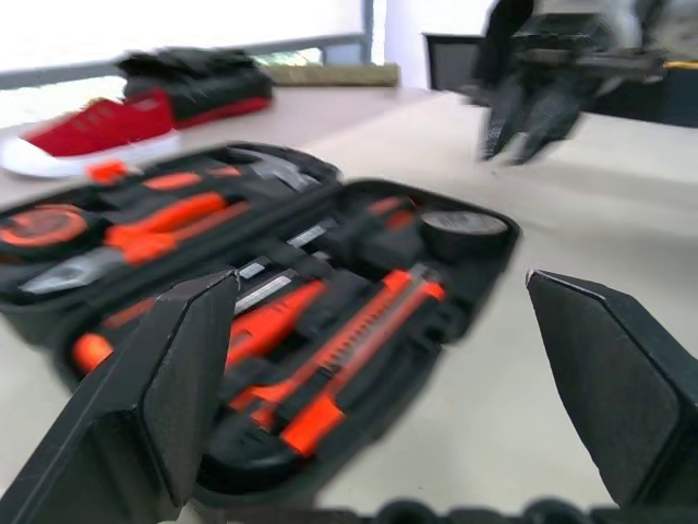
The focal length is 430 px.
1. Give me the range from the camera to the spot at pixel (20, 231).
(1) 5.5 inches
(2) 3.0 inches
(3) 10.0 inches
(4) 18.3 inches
(3)
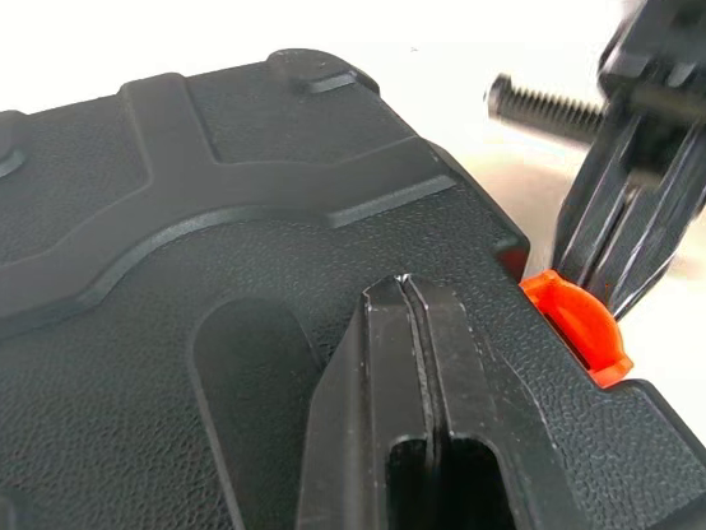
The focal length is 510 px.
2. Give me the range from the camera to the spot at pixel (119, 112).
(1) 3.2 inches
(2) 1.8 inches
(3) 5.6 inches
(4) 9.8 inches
(3)
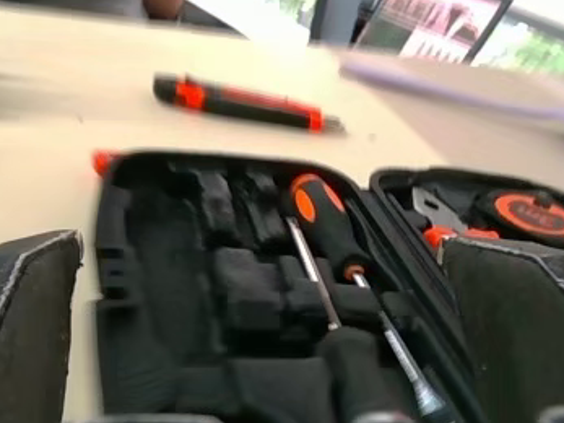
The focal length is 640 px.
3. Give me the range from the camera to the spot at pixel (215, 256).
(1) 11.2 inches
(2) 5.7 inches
(1)
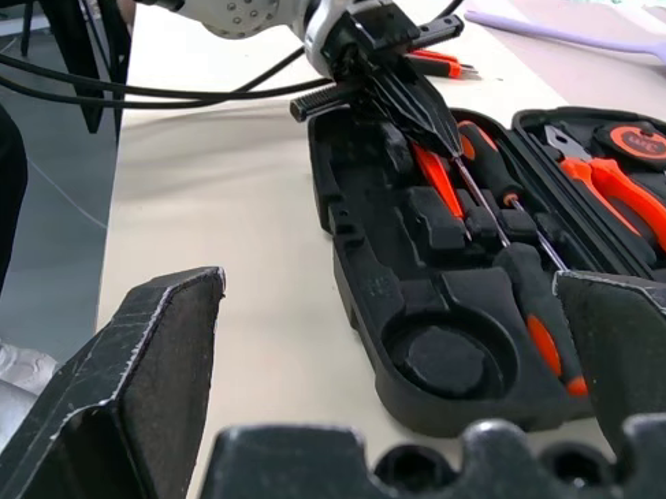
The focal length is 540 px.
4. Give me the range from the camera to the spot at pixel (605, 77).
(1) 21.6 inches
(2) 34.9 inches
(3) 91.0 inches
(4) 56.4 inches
(1)
